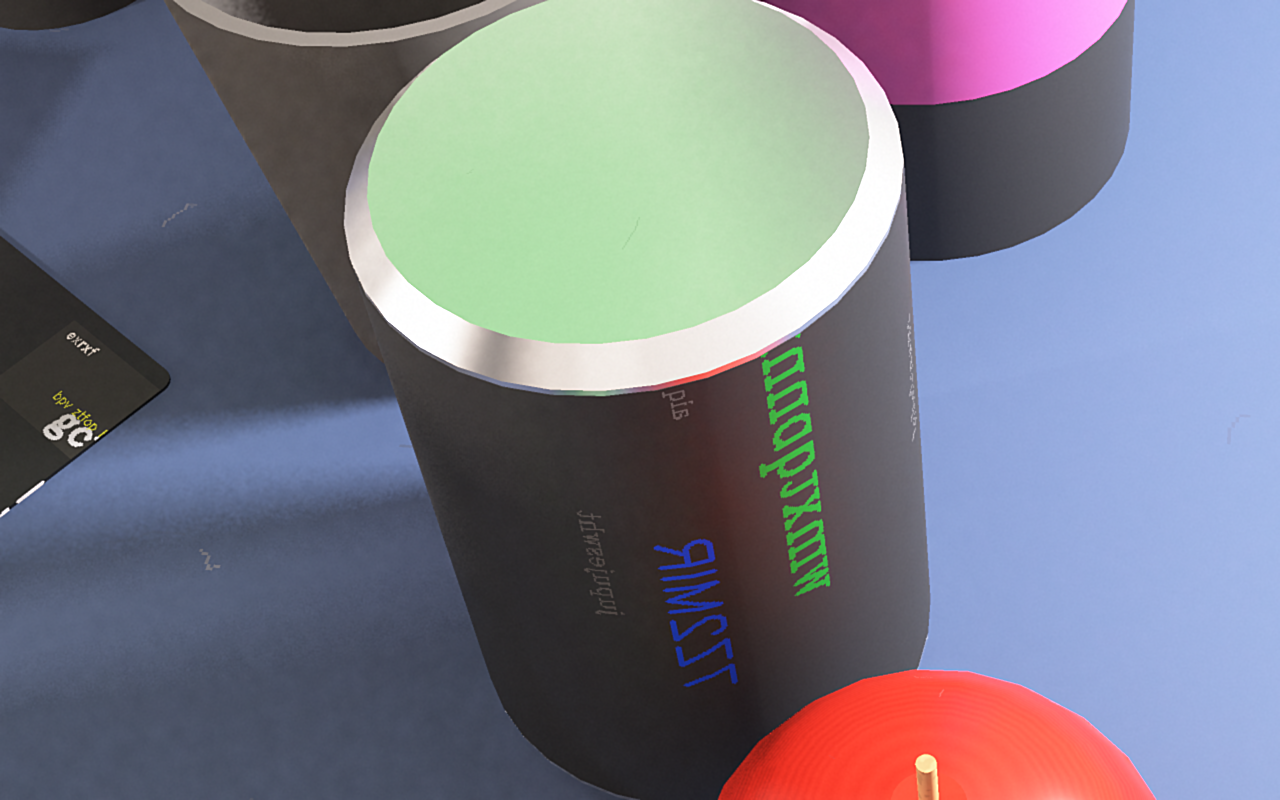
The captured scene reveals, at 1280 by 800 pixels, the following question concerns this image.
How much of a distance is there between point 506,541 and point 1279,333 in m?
0.16

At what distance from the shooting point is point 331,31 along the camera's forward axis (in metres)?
0.42

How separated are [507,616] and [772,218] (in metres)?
0.08

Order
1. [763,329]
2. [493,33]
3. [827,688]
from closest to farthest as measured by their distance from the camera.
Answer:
[763,329] < [493,33] < [827,688]

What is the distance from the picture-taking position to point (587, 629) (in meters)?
0.32

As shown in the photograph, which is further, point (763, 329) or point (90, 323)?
point (90, 323)

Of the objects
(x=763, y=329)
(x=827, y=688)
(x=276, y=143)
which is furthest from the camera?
(x=276, y=143)

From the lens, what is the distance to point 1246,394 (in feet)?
1.30

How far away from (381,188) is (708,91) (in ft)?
0.15

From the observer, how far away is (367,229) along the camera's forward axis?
296 mm

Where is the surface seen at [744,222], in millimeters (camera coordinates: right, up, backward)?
(13, 22, -286)

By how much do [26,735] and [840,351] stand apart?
17.3 cm

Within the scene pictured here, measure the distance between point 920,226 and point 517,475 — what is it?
147 mm

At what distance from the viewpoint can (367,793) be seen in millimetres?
369

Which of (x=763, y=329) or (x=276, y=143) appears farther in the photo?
(x=276, y=143)

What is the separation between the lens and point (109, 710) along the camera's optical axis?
0.39 m

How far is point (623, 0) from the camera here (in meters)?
0.32

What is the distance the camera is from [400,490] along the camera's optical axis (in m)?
0.41

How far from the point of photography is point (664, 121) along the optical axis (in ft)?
0.98

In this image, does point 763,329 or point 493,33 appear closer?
point 763,329

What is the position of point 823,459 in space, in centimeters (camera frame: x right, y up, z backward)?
(2.4, -0.8, -30.1)

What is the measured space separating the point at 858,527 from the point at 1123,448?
92 mm

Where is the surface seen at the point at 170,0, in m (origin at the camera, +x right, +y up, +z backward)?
(-0.073, 0.062, -0.355)
